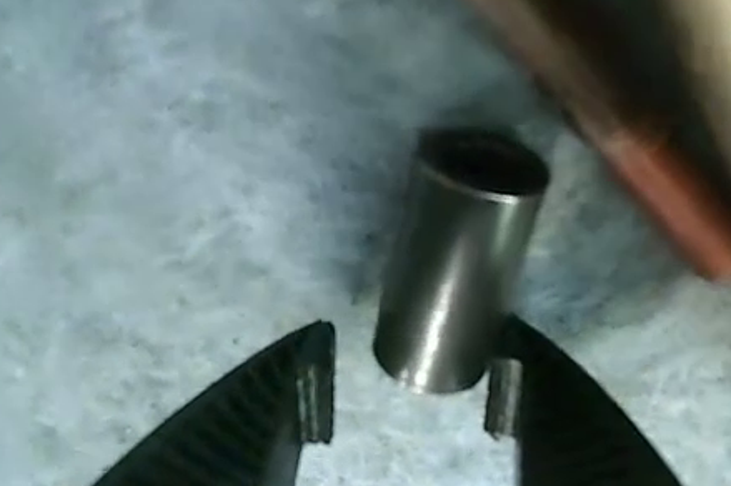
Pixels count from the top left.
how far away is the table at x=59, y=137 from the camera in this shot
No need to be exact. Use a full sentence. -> The table at x=59, y=137 appears at a camera distance of 11 cm.
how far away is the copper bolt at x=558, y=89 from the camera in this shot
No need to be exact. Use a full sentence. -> The copper bolt at x=558, y=89 appears at a camera distance of 9 cm.
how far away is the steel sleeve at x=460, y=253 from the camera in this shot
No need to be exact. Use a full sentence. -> The steel sleeve at x=460, y=253 appears at a camera distance of 9 cm.
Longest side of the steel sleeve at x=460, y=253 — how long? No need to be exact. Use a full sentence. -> Measured end to end, the steel sleeve at x=460, y=253 is approximately 4 cm.
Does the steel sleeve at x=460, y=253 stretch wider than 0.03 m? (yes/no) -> no
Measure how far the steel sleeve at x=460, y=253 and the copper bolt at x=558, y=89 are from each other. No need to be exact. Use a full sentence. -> The steel sleeve at x=460, y=253 and the copper bolt at x=558, y=89 are 2 cm apart.
